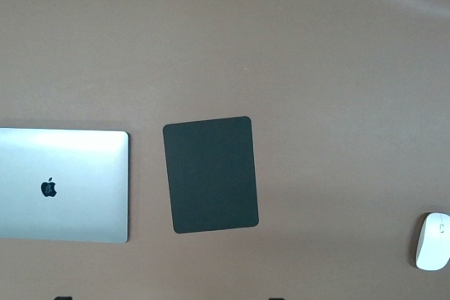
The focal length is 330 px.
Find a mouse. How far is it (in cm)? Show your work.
Position in the image: (435, 240)
Edges: (431, 270), (441, 213)
Size in pixels = sqrt((441 - 431)^2 + (270 - 213)^2) = 58 px
Real size: about 11.1 cm
Distance = focal length * real size / size in pixels = 330 * 11.1 / 58 = 63.2 cm
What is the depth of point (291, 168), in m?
0.620
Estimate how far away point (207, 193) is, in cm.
62.6
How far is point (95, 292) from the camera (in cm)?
65.5
